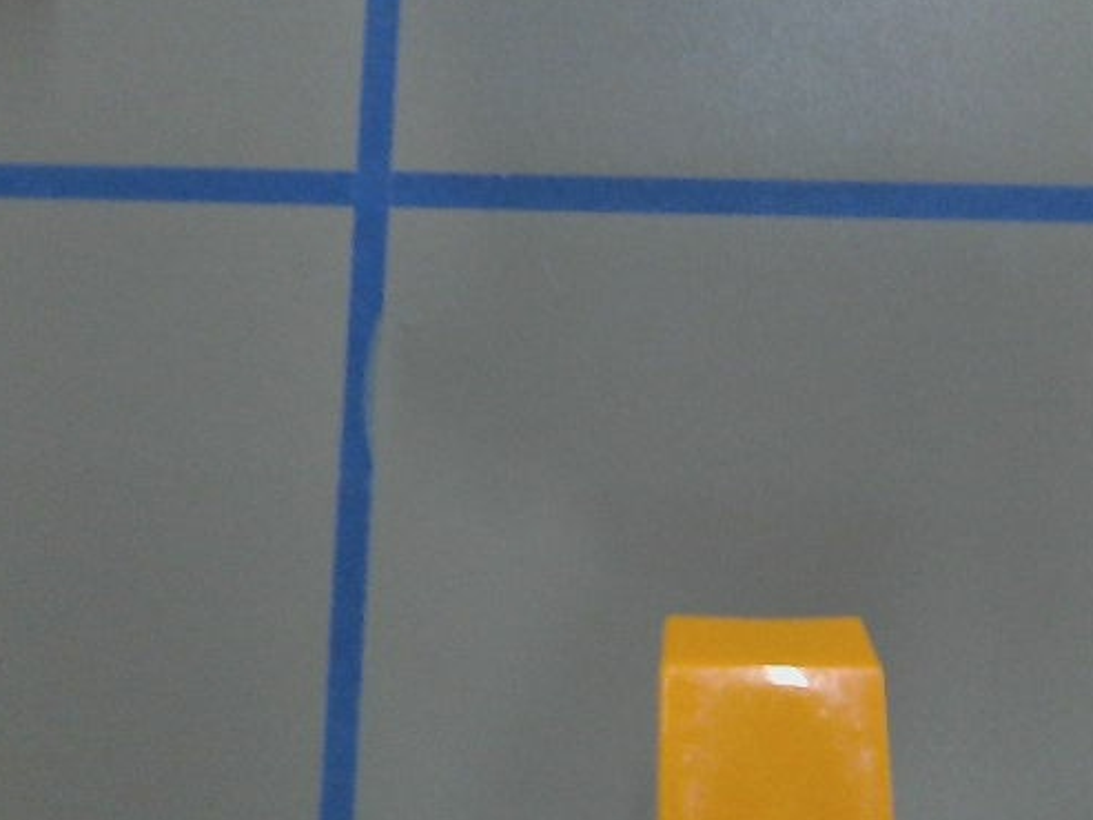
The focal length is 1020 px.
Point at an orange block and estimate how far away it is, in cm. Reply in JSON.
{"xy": [774, 741], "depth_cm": 14.9}
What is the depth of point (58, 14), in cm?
29.5
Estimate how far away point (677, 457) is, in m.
0.28
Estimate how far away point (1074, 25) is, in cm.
27.8
